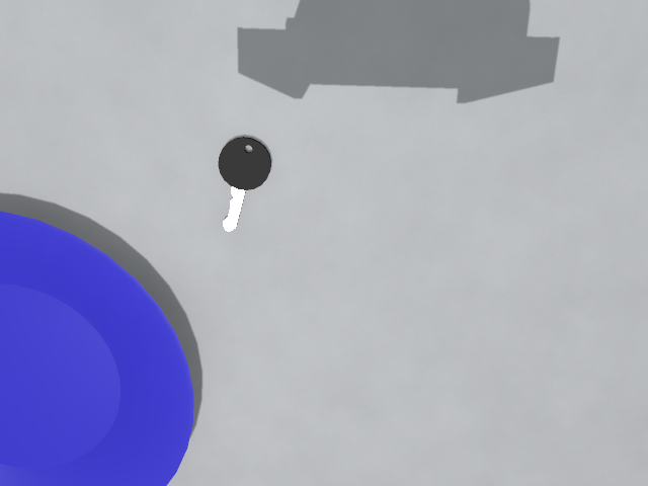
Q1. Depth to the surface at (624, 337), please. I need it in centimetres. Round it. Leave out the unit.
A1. 31

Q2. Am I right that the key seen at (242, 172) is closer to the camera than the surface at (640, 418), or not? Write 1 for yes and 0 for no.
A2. 1

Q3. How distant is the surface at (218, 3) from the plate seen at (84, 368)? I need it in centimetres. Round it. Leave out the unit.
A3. 21

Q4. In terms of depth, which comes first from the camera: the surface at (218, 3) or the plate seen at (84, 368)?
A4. surface at (218, 3)

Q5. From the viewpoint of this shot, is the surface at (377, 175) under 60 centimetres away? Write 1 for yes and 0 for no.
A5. 1

